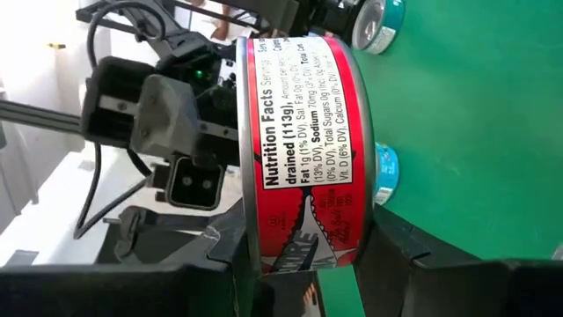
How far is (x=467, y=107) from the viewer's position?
10.49 inches

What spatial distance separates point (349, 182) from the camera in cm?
7.0

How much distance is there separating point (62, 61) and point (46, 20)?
0.506m

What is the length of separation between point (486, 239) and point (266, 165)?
241mm

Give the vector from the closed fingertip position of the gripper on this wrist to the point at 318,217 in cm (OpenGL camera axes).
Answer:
(-0.1, 0.3, 3.7)

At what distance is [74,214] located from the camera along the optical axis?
10.916 feet

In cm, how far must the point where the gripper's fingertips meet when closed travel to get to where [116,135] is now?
16.9

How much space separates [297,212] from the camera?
0.071 m

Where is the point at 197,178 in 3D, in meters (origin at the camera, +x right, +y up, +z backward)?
(-0.074, -0.020, -0.259)

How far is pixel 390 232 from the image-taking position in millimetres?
71

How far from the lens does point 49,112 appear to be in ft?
1.971

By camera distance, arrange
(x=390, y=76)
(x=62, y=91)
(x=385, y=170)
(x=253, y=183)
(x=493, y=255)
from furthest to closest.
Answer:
(x=62, y=91)
(x=390, y=76)
(x=385, y=170)
(x=493, y=255)
(x=253, y=183)

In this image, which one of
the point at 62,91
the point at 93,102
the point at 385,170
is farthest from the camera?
the point at 62,91

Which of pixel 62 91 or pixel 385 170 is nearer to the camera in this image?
pixel 385 170

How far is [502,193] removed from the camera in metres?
0.220

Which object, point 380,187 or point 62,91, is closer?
point 380,187

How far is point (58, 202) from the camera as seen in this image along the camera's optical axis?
3.377 metres

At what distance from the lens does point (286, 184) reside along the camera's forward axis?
6.8 centimetres

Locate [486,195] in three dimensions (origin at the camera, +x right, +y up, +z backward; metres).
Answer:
(0.170, -0.032, -0.233)

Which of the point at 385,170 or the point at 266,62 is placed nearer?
the point at 266,62

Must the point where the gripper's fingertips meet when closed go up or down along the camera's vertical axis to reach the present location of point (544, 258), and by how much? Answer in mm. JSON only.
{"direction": "down", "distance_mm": 49}

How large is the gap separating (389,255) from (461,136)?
25.0 cm

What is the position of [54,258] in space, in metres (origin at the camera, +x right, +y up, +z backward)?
(-2.403, -1.090, -3.029)

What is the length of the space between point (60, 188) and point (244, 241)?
4.338 m

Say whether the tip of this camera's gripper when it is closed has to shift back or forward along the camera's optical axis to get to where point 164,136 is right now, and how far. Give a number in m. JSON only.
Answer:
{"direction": "forward", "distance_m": 0.087}

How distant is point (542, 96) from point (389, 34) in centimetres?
23.6

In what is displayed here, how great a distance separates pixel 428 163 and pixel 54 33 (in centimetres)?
380.3
